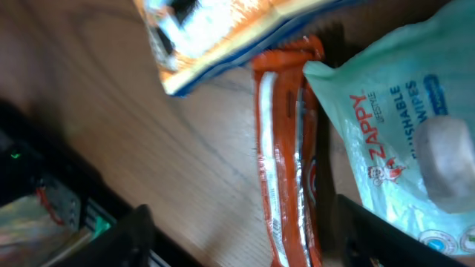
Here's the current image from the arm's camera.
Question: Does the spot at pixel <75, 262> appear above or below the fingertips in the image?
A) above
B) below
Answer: B

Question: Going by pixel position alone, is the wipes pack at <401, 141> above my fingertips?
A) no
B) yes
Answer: B

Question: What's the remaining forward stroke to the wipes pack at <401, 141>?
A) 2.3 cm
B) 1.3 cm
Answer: A

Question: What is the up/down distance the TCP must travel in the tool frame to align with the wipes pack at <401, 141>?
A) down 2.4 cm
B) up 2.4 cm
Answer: B

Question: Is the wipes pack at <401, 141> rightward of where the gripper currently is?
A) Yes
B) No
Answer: A

